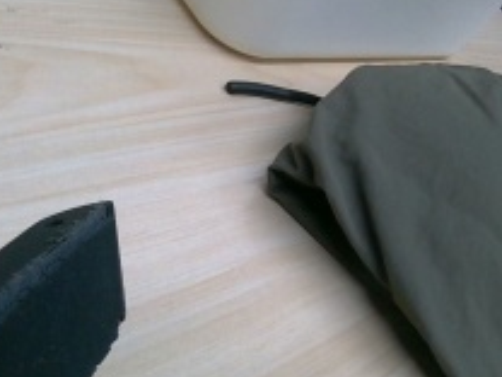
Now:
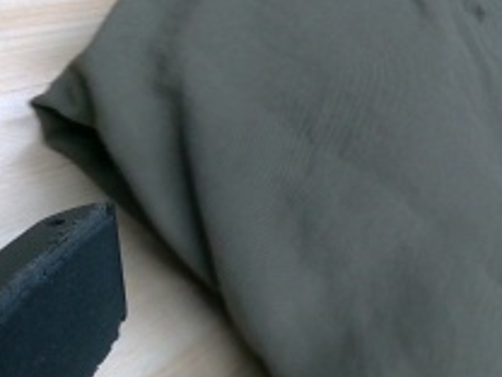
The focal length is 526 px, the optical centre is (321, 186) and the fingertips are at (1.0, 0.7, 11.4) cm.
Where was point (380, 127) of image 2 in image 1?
[473, 188]
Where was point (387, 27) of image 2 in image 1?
[469, 129]
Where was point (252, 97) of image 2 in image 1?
[396, 167]
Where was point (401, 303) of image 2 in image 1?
[494, 298]
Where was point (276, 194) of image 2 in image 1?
[415, 224]
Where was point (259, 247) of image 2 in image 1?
[409, 253]
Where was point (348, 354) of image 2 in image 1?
[464, 325]
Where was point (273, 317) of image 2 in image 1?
[420, 295]
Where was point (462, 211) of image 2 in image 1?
out of view
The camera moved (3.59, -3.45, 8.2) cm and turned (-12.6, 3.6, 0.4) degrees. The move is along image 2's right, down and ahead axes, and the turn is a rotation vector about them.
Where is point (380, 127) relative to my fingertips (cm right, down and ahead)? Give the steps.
Same point in image 1: (473, 188)
Lens distortion: small
Without the rotation = (473, 188) rotated by (12.6, -3.6, -0.4) degrees = (440, 70)
Disparity in x = 440 - 380 = 60 px
Pixels from centre = 440 - 321 = 119 px
Depth = (focal length * move right - pixels from centre * move ahead) / disparity = (526 * 3.59 - 119 * 8.2) / 60 = (1888.34 - 975.8) / 60 = 912.54 / 60 = 15.2 cm
Right of the camera = (x - centre x) * depth / focal length = (380 - 321) * 15.2 / 526 = 1.7 cm
Down from the camera = (y - centre y) * depth / focal length = (127 - 186) * 15.2 / 526 = -1.7 cm
From the fingertips = (right, down, depth) - fingertips = (1.7, -1.7, 15.2) - (1.0, 0.7, 11.4) = (0.7, -2.4, 3.8) cm
Between the fingers? no
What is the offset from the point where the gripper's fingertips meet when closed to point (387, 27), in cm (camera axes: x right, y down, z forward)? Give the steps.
Same point in image 1: (469, 129)
Lens distortion: small
Without the rotation = (469, 129) rotated by (12.6, -3.6, -0.4) degrees = (439, 8)
Disparity in x = 439 - 387 = 52 px
Pixels from centre = 439 - 321 = 118 px
Depth = (focal length * move right - pixels from centre * move ahead) / disparity = (526 * 3.59 - 118 * 8.2) / 52 = (1888.34 - 967.6) / 52 = 920.74 / 52 = 17.7 cm
Right of the camera = (x - centre x) * depth / focal length = (387 - 321) * 17.7 / 526 = 2.2 cm
Down from the camera = (y - centre y) * depth / focal length = (27 - 186) * 17.7 / 526 = -5.4 cm
From the fingertips = (right, down, depth) - fingertips = (2.2, -5.4, 17.7) - (1.0, 0.7, 11.4) = (1.2, -6.1, 6.3) cm
Between the fingers? no
